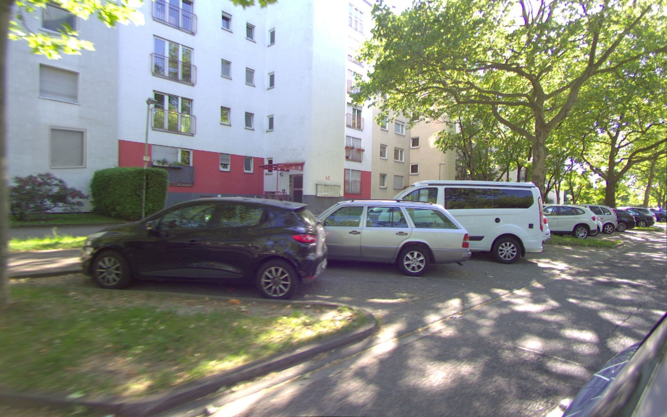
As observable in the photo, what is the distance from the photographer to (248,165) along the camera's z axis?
73.9 ft

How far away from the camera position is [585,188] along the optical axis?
198 feet

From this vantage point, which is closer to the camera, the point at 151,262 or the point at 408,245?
the point at 151,262

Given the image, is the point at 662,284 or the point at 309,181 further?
the point at 309,181

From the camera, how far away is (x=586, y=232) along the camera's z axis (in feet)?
50.9

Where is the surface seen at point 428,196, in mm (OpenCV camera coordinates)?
(2661, -219, 9192)

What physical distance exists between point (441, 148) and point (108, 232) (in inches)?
1092

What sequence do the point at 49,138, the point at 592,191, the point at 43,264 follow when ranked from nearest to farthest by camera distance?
1. the point at 43,264
2. the point at 49,138
3. the point at 592,191

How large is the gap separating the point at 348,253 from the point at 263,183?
13838 millimetres

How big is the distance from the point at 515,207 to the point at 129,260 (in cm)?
857

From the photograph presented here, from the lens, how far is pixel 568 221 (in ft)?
50.7

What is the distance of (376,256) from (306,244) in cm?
246

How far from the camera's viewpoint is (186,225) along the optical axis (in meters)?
5.26

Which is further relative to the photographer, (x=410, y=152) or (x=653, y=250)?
(x=410, y=152)

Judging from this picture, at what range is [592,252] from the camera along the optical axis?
11.4 m

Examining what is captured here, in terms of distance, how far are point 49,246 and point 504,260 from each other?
10867 millimetres

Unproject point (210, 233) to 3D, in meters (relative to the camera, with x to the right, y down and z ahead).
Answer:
(-1.73, 0.41, 5.03)

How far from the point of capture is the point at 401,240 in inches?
274

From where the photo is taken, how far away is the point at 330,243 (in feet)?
23.5

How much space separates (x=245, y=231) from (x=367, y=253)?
115 inches

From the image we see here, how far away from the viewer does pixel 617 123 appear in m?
21.9

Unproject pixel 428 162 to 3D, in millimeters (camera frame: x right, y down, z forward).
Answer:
(10317, -4179, 35920)

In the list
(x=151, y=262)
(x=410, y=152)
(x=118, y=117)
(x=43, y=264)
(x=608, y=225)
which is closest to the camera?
(x=151, y=262)
